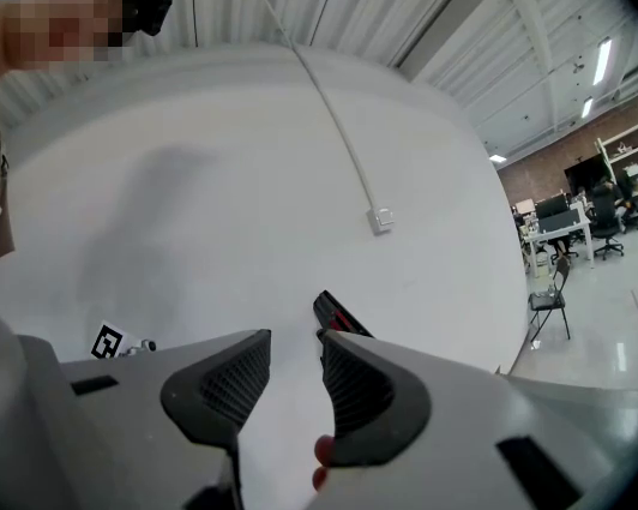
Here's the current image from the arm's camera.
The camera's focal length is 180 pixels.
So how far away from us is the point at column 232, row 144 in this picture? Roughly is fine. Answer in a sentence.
The camera is 533 mm from the point at column 232, row 144.
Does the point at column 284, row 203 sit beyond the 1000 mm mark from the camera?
no
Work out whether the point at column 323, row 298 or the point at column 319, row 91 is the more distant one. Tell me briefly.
the point at column 319, row 91
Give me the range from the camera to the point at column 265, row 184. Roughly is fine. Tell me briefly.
Looks like 556 mm.
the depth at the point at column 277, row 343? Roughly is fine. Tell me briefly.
Around 499 mm.
